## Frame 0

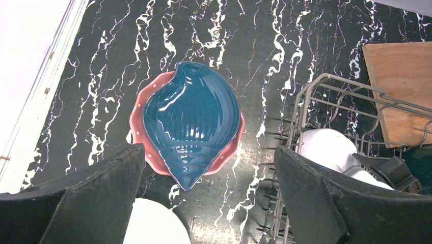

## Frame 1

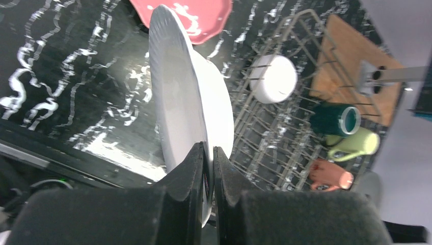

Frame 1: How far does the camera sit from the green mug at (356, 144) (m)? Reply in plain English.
0.570 m.
